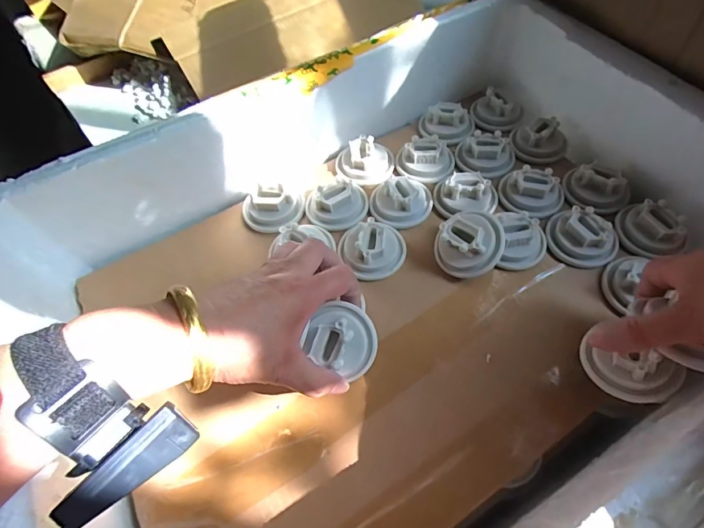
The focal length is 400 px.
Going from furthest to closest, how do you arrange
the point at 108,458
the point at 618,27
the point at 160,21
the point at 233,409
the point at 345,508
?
1. the point at 160,21
2. the point at 618,27
3. the point at 233,409
4. the point at 345,508
5. the point at 108,458

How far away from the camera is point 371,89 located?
1.410 feet

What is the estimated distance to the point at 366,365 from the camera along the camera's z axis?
0.316 metres

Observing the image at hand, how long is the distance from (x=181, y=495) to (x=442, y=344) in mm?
224

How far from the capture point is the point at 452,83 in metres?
0.483

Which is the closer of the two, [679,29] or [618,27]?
[679,29]

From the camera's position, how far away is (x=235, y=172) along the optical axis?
17.00 inches

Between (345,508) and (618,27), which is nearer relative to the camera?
(345,508)

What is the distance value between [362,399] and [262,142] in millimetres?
271

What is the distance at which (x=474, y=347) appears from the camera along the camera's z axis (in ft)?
1.083

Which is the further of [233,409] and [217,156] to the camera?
[217,156]

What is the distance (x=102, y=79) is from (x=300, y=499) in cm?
102.5

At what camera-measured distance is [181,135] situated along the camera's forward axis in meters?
0.376

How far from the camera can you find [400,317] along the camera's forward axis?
0.352m

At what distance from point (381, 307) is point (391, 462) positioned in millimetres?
124

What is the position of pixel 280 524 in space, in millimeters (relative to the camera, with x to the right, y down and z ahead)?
(-48, 180, 282)

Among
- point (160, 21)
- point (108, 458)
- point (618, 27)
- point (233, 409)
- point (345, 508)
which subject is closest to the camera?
point (108, 458)

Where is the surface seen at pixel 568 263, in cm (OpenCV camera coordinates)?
(20.3, -0.1, 36.0)

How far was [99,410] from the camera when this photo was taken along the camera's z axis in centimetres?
20.9

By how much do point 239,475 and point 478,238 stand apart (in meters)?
0.262

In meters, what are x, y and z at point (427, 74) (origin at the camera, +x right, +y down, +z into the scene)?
(0.088, -0.217, 0.453)

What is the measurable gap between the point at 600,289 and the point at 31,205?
484mm

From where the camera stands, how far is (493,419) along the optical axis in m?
0.299
